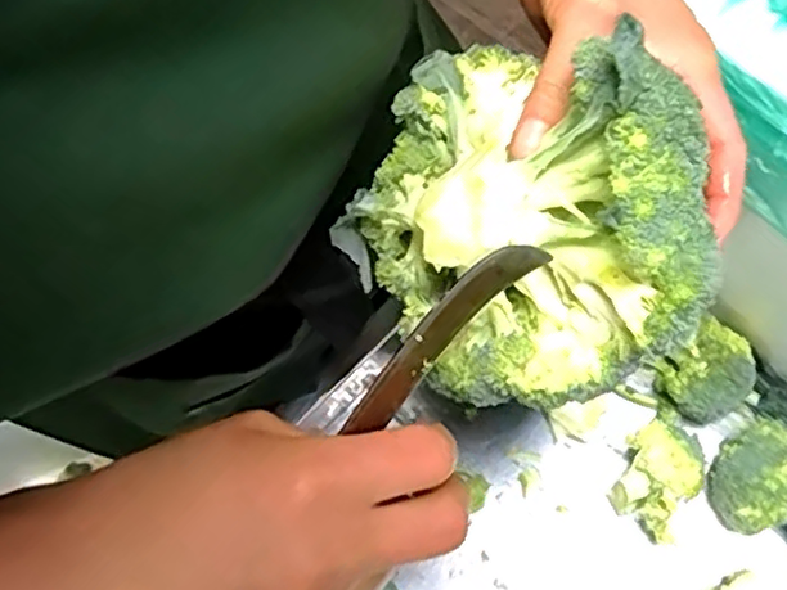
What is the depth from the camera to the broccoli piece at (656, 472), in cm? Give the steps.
Edges: (676, 425), (617, 513)
Physical size parallel to the image plane: about 6.5 cm
Size in pixels = sqrt((676 - 617)^2 + (513 - 425)^2) = 106 px
Focal length: about 780 px
Distance = focal length * physical size / size in pixels = 780 * 6.5 / 106 = 47.8 cm
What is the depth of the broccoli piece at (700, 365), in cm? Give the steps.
Edges: (745, 339), (674, 411)
Physical size parallel to the image plane: about 6.4 cm
Size in pixels = sqrt((745 - 674)^2 + (411 - 339)^2) = 101 px
Distance = focal length * physical size / size in pixels = 780 * 6.4 / 101 = 49.4 cm
